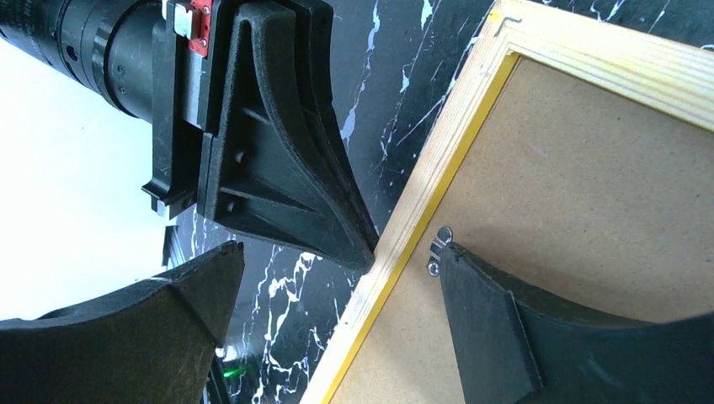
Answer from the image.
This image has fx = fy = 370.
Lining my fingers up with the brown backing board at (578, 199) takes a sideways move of 8 centimeters right.
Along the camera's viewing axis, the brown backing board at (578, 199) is 12 centimeters out.
